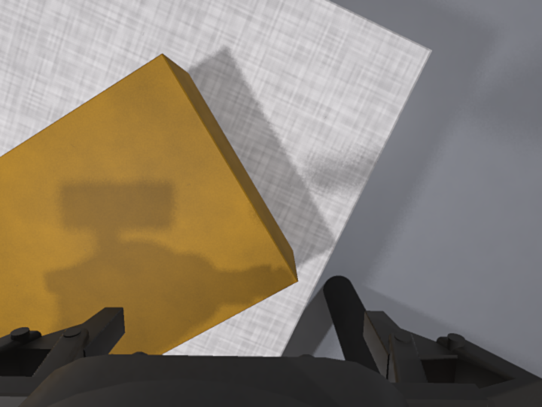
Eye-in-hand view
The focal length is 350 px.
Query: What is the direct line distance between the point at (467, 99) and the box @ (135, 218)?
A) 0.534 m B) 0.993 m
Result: B
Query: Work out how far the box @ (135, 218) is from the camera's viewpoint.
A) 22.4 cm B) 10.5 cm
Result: A
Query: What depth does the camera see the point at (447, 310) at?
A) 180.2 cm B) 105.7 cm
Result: B
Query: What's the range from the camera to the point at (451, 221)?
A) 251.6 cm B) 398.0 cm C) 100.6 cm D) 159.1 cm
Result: C
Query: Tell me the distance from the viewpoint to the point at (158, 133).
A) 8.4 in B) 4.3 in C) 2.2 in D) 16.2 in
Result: A
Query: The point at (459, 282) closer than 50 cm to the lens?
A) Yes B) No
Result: B
